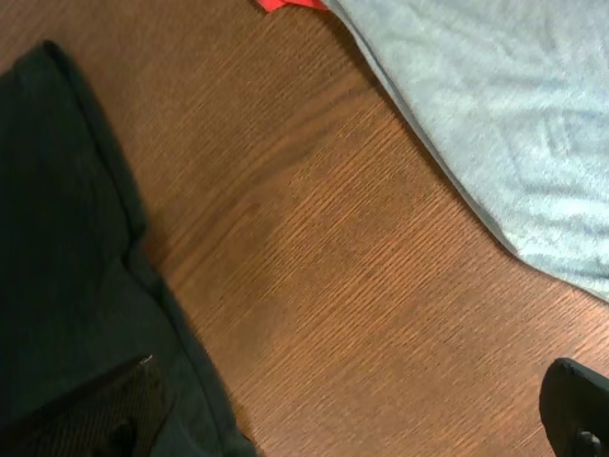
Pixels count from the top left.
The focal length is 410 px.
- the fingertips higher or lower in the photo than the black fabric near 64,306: lower
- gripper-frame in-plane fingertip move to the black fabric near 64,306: left by 7.2 in / down by 3.2 in
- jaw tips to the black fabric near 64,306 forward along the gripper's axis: 5.5 in
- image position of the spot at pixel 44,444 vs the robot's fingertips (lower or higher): lower
